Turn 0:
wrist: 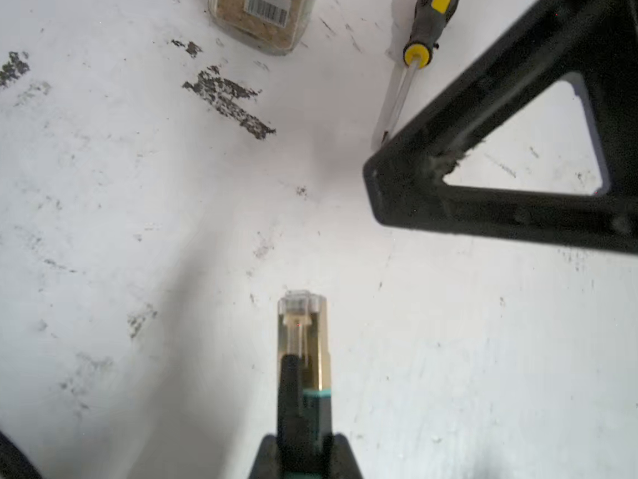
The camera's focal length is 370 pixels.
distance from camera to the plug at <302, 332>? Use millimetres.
About 91 mm.
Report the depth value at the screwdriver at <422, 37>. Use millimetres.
It's 229 mm away.
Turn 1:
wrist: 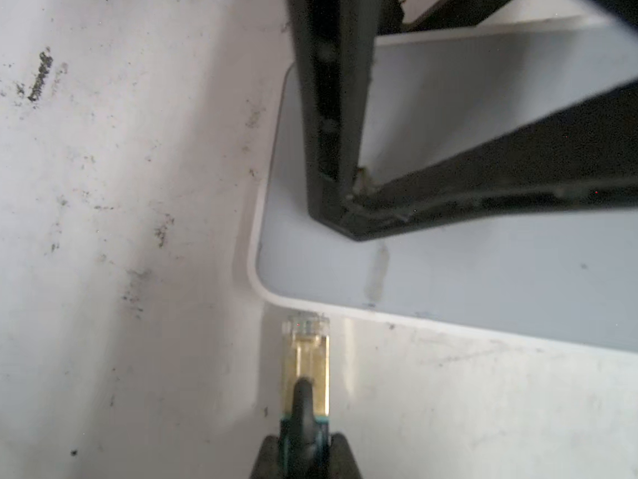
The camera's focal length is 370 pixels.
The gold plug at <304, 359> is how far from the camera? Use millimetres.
It's roughly 91 mm from the lens.
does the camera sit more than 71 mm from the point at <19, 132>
yes
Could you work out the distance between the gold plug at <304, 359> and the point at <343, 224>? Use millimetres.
Roughly 32 mm.
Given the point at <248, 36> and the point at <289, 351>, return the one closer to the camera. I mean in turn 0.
The point at <289, 351> sits closer.
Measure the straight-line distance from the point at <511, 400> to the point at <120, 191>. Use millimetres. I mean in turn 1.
Just about 148 mm.
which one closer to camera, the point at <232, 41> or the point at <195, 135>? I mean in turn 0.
It's the point at <195, 135>.
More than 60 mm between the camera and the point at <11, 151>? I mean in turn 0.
yes
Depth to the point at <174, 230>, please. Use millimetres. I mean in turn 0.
The camera is 145 mm from the point at <174, 230>.
